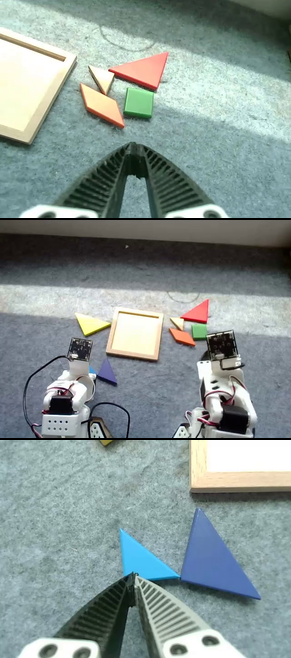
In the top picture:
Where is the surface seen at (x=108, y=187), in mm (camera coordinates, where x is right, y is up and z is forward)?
(-18, -34, 88)

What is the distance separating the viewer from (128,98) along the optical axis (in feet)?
0.835

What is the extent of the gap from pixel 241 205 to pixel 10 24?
367 millimetres

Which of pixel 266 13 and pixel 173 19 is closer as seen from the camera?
pixel 173 19

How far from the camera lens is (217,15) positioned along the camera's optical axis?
39.5cm

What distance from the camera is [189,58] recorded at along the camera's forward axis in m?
0.326

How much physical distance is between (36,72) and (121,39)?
0.125m

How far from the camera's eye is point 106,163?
101 millimetres

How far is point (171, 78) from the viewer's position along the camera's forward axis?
0.298 metres

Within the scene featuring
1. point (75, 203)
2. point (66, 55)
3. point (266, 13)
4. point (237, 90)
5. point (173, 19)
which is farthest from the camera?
point (266, 13)

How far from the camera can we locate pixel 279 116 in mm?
324

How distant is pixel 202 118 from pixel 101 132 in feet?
0.447

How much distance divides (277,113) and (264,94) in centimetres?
3.7

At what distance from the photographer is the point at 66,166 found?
0.212 meters

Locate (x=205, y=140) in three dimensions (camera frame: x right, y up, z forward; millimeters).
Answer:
(72, -41, 270)

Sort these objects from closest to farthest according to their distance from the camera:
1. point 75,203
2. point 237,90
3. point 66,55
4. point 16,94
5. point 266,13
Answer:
point 75,203 → point 16,94 → point 66,55 → point 237,90 → point 266,13

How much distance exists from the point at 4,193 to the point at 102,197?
16.4 cm

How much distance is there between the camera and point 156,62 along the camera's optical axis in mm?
291

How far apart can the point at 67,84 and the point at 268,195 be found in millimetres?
287

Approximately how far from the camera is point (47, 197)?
197 mm

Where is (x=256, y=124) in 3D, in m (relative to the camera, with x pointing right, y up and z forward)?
(0.157, -0.024, 0.304)

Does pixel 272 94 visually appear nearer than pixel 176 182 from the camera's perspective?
No

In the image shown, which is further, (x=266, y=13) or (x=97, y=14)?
(x=266, y=13)
